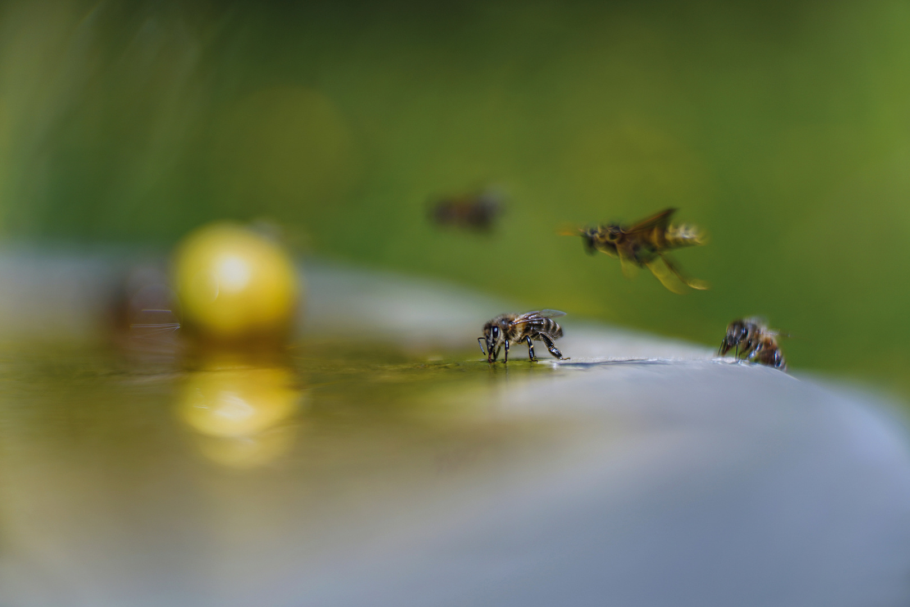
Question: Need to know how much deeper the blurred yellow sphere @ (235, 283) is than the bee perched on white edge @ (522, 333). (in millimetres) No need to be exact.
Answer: Looks like 51 mm.

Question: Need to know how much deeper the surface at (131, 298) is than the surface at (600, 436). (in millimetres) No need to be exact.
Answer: Looks like 86 mm.

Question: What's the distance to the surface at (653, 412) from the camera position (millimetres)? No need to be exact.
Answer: 118 mm.

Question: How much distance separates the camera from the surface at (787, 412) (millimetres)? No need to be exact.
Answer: The camera is 119 mm from the surface at (787, 412).

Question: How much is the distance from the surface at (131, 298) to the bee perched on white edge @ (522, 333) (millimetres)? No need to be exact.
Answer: 98 mm or so.

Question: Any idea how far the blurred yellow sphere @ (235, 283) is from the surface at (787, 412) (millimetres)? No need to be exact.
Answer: Best guess: 108 mm.

